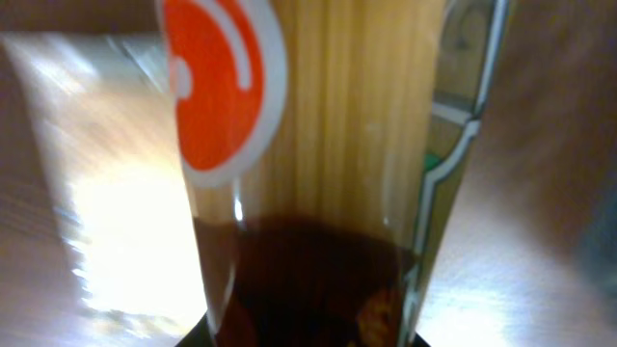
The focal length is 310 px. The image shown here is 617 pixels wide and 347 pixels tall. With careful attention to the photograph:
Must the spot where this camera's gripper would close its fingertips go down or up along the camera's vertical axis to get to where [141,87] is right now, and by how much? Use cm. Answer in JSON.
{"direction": "up", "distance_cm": 9.7}

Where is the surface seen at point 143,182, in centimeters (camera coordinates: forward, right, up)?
(24.0, -12.9, -0.6)

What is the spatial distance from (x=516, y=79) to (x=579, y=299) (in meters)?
0.196

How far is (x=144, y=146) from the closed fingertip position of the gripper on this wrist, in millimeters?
197

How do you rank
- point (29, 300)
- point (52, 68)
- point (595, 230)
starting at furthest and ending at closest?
point (29, 300)
point (595, 230)
point (52, 68)

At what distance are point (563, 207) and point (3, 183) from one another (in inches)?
17.58

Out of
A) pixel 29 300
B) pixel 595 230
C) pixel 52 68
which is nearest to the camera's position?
pixel 52 68

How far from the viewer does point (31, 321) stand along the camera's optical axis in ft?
0.906

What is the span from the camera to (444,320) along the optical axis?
270mm

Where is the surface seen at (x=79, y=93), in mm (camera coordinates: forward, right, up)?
(229, -170, 59)

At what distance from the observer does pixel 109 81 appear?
226 millimetres

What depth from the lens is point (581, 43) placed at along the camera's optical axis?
219 mm

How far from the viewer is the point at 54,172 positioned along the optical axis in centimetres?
24.5

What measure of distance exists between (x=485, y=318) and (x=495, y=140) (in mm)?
155

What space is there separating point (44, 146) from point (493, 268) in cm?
37.2

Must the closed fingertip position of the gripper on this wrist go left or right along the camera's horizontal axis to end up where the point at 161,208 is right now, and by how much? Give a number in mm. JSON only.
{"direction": "left", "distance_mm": 117}

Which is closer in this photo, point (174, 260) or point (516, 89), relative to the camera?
point (516, 89)

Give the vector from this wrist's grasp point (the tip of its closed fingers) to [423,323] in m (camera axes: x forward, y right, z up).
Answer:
(0.175, 0.099, -0.096)

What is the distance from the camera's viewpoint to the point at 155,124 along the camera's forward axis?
23.3 centimetres

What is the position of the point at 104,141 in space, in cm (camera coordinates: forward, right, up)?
(23.6, -15.7, 2.5)

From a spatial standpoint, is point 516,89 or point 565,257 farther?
point 565,257

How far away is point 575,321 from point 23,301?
0.480m

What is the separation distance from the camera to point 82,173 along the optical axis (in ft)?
0.798

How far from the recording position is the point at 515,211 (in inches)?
9.73

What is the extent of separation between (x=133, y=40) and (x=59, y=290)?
0.222 metres

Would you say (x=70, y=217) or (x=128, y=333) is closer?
(x=70, y=217)

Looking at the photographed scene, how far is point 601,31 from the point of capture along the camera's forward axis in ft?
0.710
